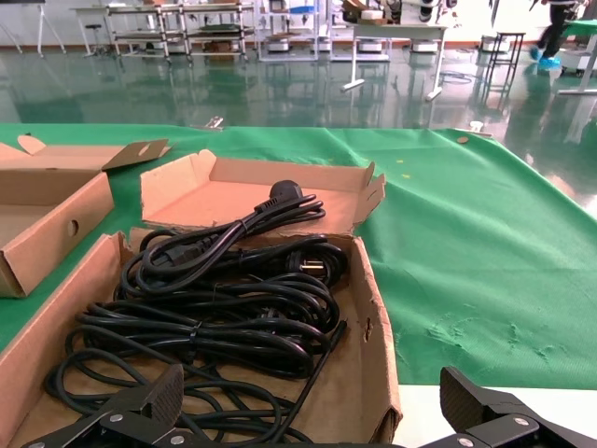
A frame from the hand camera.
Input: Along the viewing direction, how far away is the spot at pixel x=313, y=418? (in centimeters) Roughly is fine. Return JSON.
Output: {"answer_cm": 24}
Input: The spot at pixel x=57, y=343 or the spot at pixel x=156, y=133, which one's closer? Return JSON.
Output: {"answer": "spot at pixel x=57, y=343"}
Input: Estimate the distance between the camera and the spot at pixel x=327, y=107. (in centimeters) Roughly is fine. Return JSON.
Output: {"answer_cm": 303}
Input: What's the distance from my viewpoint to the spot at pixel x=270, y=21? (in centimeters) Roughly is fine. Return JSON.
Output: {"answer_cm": 435}
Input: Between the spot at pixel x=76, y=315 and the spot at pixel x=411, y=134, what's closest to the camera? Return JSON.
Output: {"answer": "spot at pixel x=76, y=315"}
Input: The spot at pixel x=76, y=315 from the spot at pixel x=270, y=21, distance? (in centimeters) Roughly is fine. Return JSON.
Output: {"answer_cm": 479}
